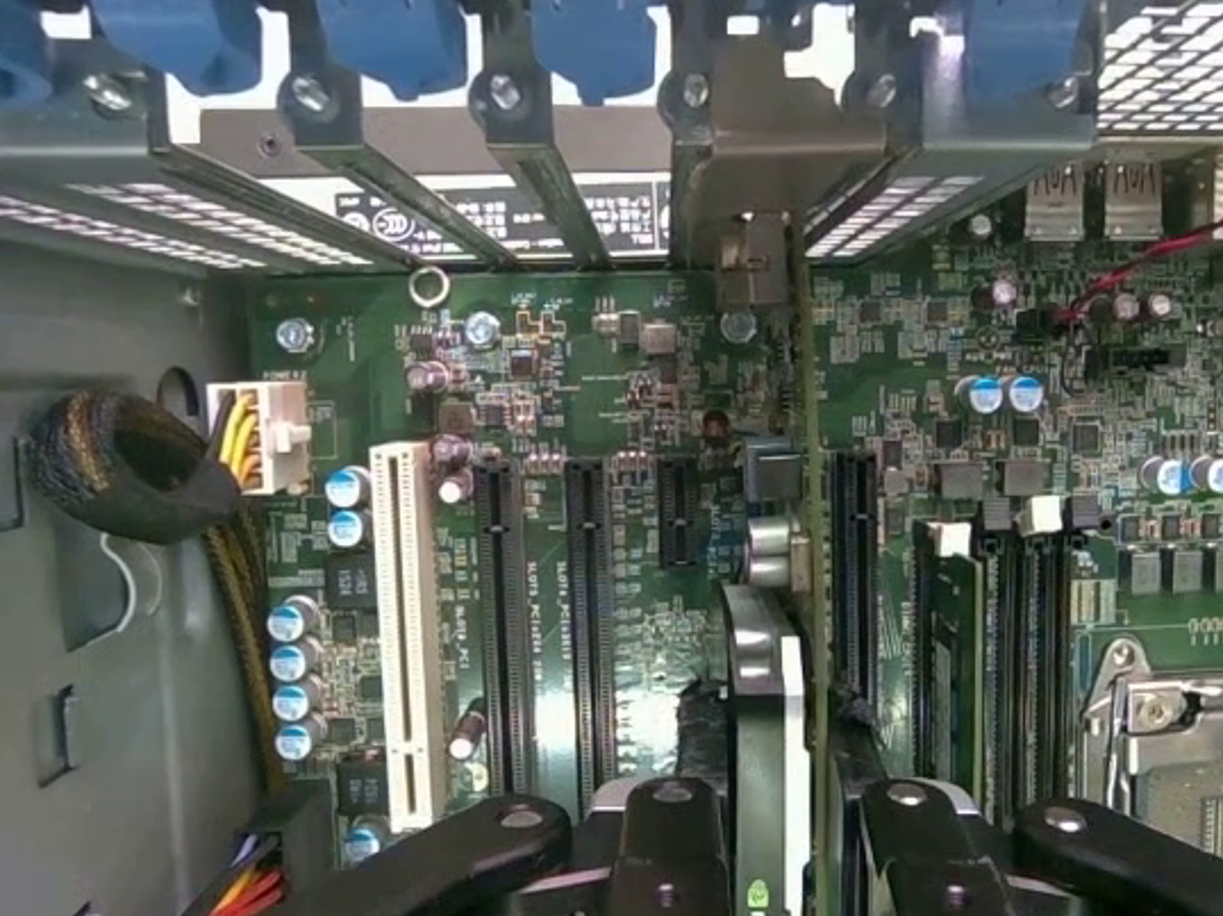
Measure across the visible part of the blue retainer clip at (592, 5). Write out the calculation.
Actual span ≈ 1.1 cm
Opposite edges: (530, 9), (648, 3)
Span in pixels = √((648 − 530)² + (9 − 3)²) = 118 px
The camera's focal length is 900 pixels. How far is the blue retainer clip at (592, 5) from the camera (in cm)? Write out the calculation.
Distance = focal length × actual span ÷ span in pixels = 900 × 1.1 ÷ 118 = 8.4 cm
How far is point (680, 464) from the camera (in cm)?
20.7
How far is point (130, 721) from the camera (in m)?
0.165
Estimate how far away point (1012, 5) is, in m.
0.085
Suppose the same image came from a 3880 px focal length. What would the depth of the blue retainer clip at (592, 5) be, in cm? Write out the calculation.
Distance = focal length × actual span ÷ span in pixels = 3880 × 1.1 ÷ 118 = 36.2 cm
